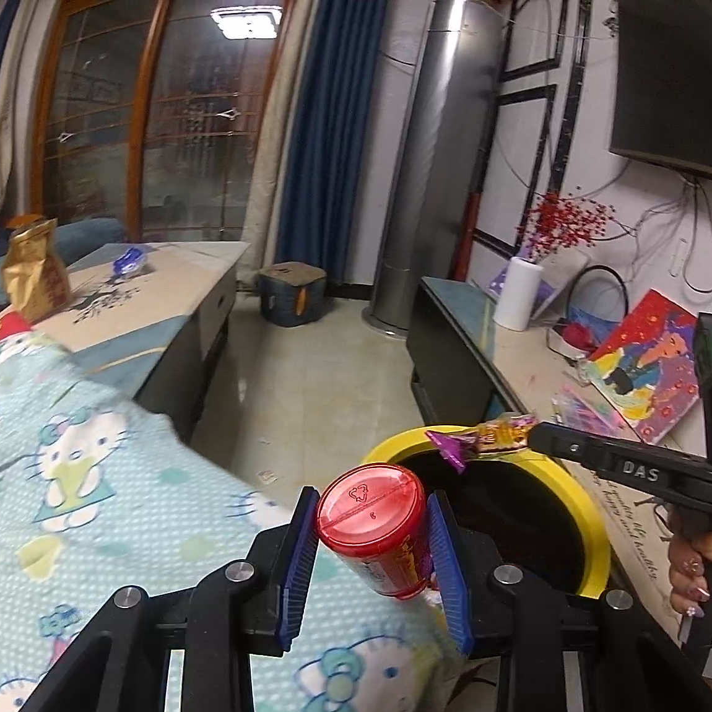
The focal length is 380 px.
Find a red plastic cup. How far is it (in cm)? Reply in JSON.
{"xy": [371, 512], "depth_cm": 10.3}
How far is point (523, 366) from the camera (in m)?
0.818
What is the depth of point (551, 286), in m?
1.054
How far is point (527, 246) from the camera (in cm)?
95.3
